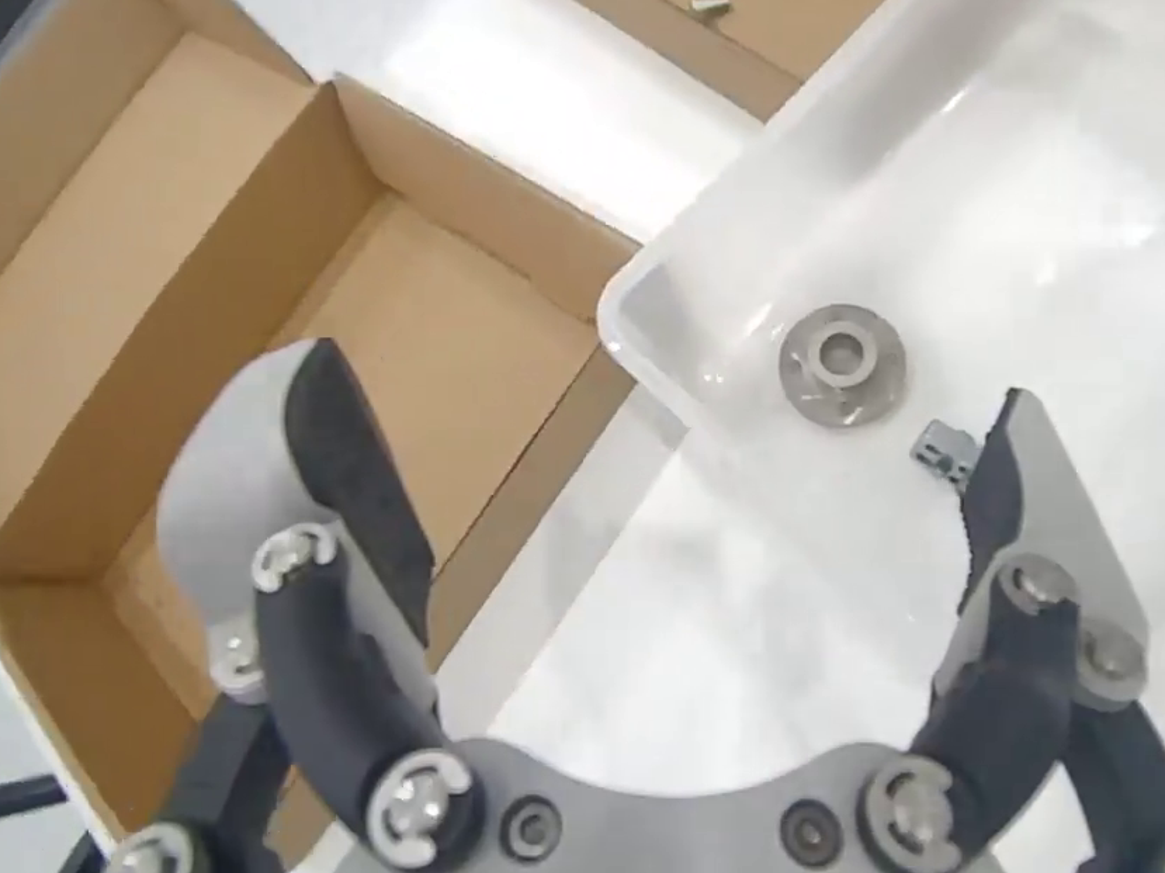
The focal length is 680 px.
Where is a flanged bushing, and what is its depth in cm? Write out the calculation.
Pixel: (845, 361)
Endpoints: (779, 366), (905, 366)
Span in pixels = 905 - 779 = 126 px
Actual span ≈ 5.5 cm
Depth = focal length × actual span / span in pixels = 680 × 5.5 / 126 = 29.7 cm
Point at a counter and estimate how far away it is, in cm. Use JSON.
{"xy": [541, 110], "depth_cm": 37.7}
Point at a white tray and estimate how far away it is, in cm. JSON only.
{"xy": [1158, 110], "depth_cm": 30.2}
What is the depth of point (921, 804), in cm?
5.7
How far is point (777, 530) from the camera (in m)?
0.294
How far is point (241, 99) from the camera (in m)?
0.364
